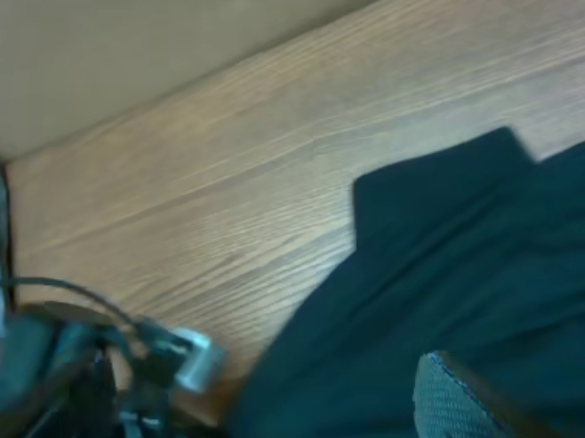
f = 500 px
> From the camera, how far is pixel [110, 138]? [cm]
68.0cm.
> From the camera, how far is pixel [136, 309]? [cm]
57.5cm.
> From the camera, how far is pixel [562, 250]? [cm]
42.8cm.
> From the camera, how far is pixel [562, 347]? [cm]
40.8cm.
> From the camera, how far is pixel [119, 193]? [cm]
64.1cm.
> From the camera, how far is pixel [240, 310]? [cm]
53.0cm.
